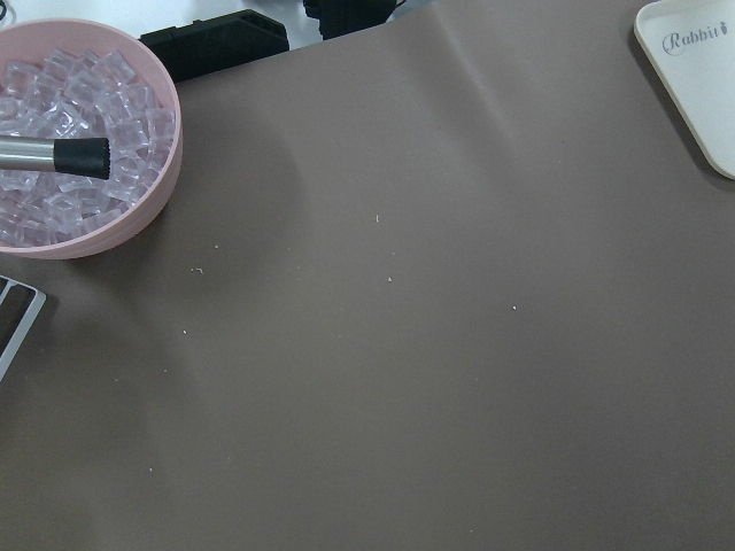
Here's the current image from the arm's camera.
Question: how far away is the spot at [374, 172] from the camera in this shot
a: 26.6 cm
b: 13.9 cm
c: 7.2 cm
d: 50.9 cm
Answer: d: 50.9 cm

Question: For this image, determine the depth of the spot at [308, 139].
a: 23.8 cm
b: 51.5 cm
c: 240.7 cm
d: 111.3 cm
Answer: b: 51.5 cm

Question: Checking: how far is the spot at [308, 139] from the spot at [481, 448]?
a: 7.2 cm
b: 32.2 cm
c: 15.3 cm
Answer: b: 32.2 cm

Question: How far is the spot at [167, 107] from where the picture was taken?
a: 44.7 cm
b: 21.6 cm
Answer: a: 44.7 cm

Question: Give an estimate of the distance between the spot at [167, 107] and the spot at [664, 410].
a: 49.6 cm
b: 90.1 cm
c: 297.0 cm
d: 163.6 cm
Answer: a: 49.6 cm

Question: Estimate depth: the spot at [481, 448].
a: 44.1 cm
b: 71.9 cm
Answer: a: 44.1 cm

